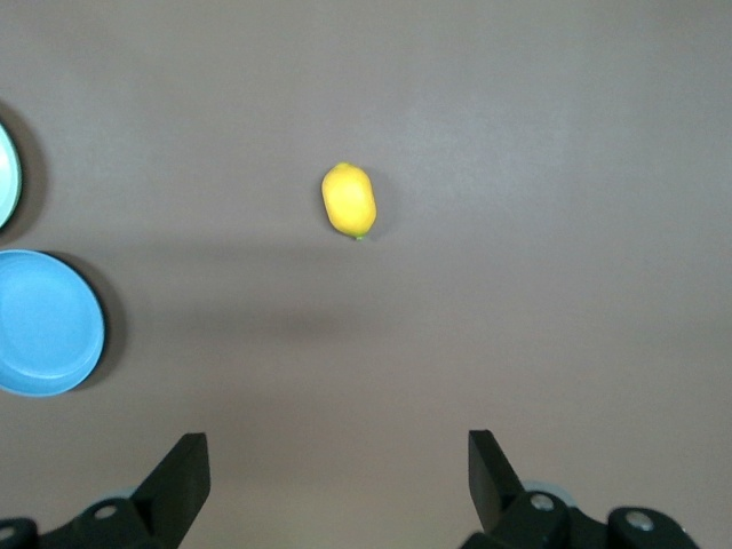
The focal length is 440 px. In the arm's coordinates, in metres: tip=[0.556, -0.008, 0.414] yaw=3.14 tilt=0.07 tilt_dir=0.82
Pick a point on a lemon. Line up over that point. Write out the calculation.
Lemon: at (349, 200)
Spot straight below the gripper: (371, 269)
Gap right in the image ≈ -0.023 m
Gap up in the image ≈ 0.088 m
Image right, in the arm's axes = (cos(yaw), sin(yaw)) = (cos(3.14), sin(3.14)) = (-1.000, 0.002)
Image up, in the arm's axes = (-sin(yaw), cos(yaw)) = (-0.002, -1.000)
Move = gap right * image right + gap up * image up = -0.023 * (-1.000, 0.002) + 0.088 * (-0.002, -1.000) = (0.023, -0.088) m
Target = tip + move = (0.556, -0.008) + (0.023, -0.088) = (0.579, -0.096) m
Length of the move = sqrt(0.023^2 + (-0.088)^2) = 0.091 m
Lined up before moving (within 0.02 m)? 0.091 >= 0.02, so no
